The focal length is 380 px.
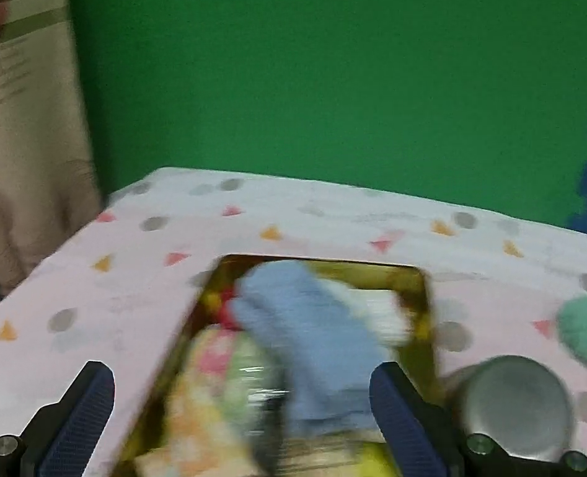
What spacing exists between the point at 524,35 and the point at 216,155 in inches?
18.04

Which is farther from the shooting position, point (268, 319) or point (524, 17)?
point (524, 17)

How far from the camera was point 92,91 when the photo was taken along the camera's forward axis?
0.584 m

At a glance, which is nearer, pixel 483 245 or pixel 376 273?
pixel 376 273

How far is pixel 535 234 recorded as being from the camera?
399 mm

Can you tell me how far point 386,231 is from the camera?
41.9 cm

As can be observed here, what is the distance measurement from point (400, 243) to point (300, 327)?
0.249 metres

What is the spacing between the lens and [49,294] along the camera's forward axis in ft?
1.155

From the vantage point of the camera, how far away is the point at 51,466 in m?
0.058

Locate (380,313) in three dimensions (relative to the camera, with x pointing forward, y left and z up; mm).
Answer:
(272, -64, -54)

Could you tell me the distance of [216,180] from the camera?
21.29 inches

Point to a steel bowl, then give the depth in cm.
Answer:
[517, 407], 19.3 cm

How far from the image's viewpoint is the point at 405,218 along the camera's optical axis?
435mm

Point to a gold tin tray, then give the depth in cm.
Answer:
[423,329], 26.1 cm

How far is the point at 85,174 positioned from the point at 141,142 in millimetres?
111

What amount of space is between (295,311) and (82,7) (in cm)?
63.4

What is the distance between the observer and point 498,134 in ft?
1.317

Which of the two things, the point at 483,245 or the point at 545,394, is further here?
the point at 483,245

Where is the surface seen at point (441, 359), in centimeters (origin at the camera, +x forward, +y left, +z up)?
(27.7, -11.9, -9.3)
